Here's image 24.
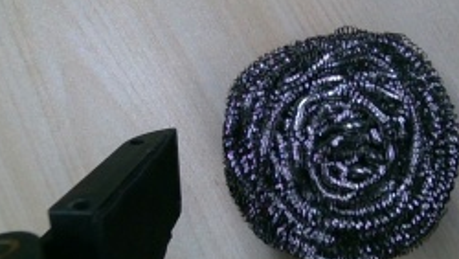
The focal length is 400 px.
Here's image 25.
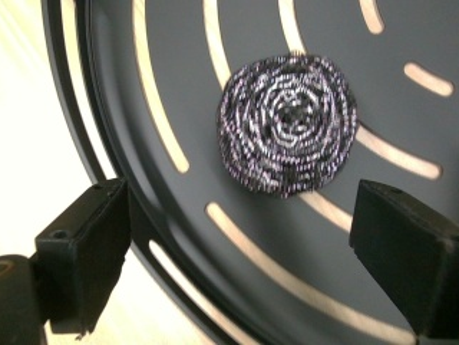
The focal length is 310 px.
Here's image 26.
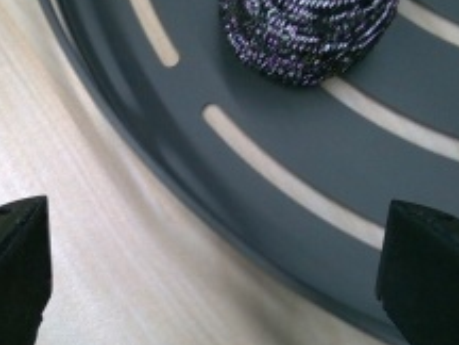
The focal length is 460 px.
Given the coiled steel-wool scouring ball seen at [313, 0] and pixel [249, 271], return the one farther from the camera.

That's pixel [249, 271].

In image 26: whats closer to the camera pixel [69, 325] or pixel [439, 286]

The nearer one is pixel [439, 286].

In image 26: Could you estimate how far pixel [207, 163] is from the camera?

Roughly 177 mm.

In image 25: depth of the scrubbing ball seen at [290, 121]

About 123 mm from the camera.

